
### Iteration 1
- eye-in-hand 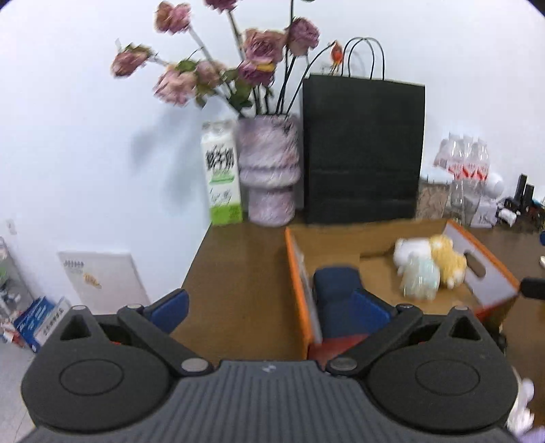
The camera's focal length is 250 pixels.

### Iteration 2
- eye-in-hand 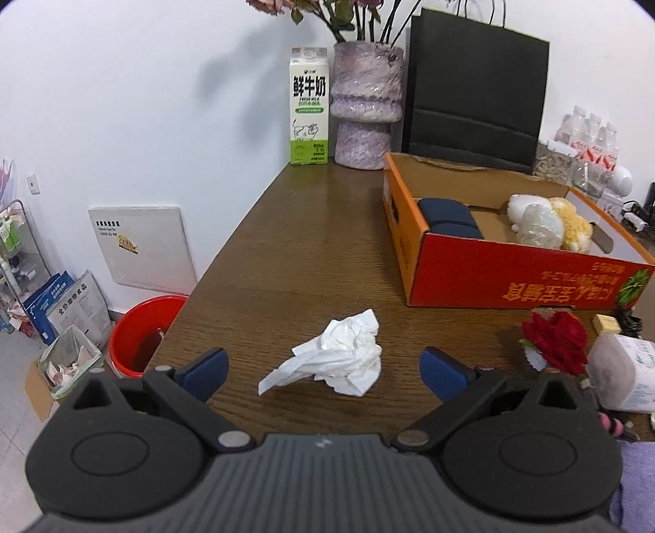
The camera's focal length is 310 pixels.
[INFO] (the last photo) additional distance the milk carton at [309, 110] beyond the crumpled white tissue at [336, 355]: 13.0 inches
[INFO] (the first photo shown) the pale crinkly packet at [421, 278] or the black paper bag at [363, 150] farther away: the black paper bag
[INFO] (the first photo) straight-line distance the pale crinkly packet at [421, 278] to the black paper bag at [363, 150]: 11.5 inches
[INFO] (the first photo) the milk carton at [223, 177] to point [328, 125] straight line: 9.7 inches
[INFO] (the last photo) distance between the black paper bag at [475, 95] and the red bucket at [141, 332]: 44.3 inches
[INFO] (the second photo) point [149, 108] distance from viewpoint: 24.1 inches
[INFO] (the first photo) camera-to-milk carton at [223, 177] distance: 21.3 inches
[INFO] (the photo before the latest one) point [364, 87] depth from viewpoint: 16.9 inches
